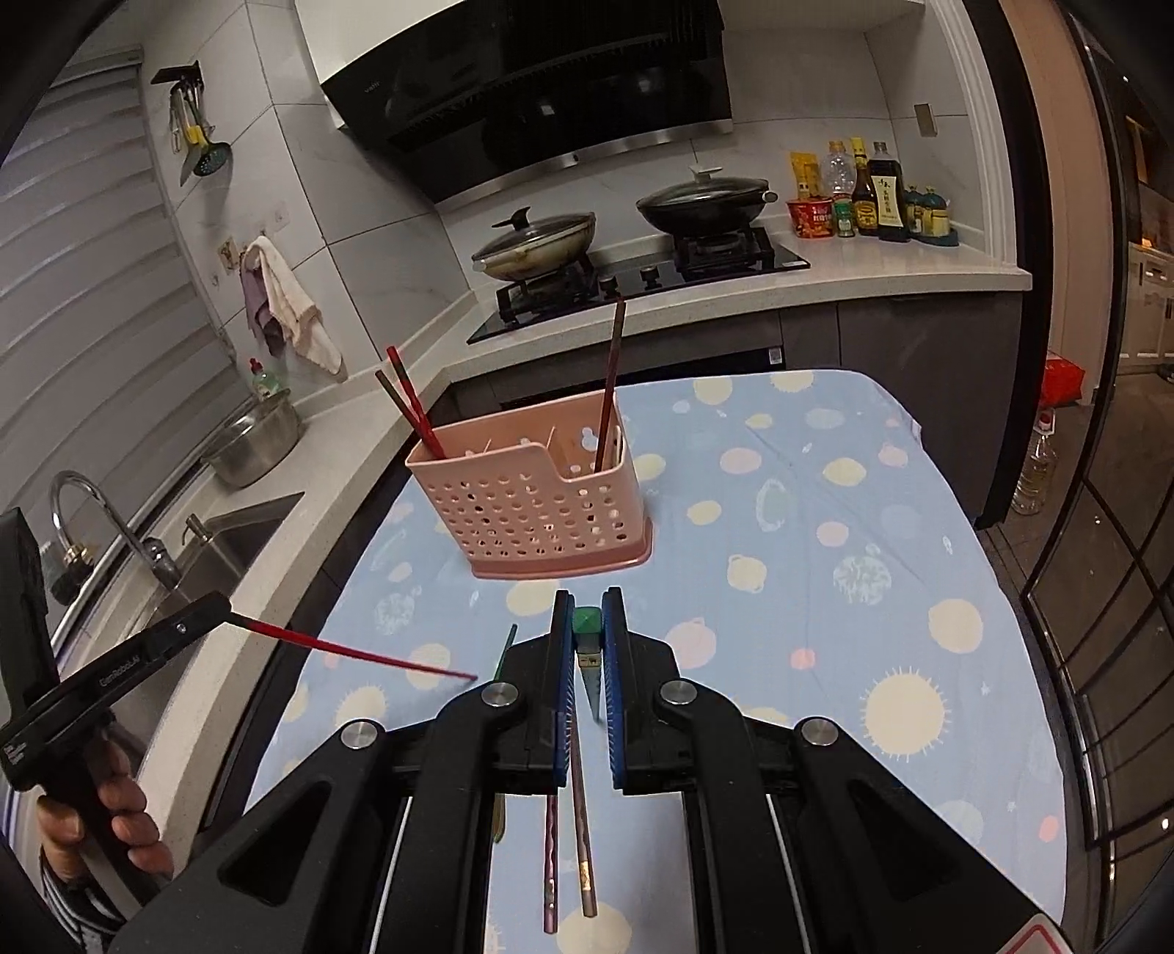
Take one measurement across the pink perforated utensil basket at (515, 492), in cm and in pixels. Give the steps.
True size: about 15.9 cm
Opposite edges: (510, 410), (547, 577)
Size in pixels = sqrt((547 - 510)^2 + (577 - 410)^2) = 171 px
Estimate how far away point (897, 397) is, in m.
0.802
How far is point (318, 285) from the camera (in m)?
0.784
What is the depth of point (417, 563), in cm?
49.0
